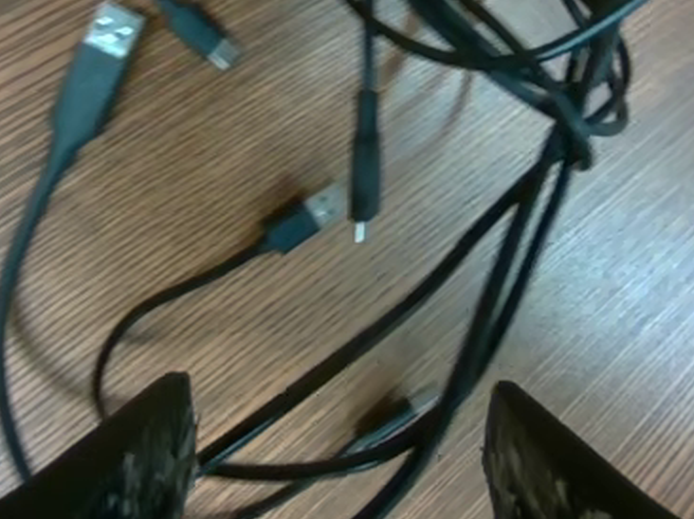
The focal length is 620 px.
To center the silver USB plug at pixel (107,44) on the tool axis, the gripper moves 69 mm left and 32 mm up.
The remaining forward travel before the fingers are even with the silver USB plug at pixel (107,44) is 106 mm.
